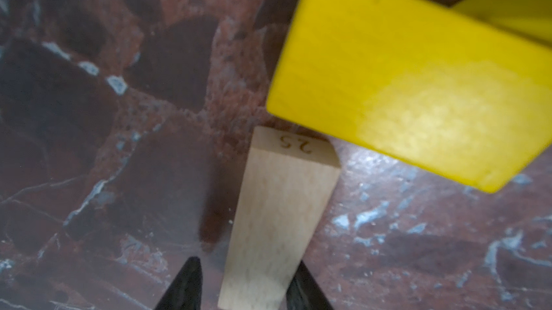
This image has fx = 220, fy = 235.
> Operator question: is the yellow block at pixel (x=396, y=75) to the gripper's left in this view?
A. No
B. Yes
A
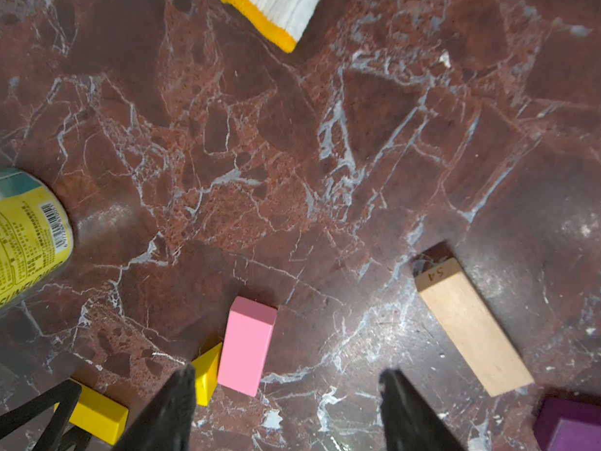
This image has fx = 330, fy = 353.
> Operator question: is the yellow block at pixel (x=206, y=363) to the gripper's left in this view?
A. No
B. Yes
B
